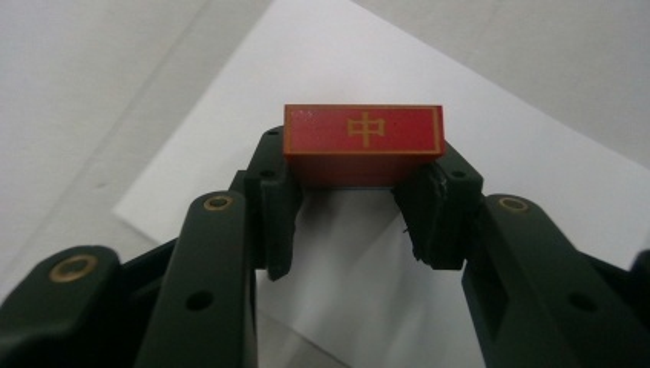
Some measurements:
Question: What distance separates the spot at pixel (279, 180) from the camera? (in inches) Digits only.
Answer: 3.0

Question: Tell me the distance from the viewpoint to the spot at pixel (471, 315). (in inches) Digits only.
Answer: 3.0

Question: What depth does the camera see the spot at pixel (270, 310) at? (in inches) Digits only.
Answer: 4.1

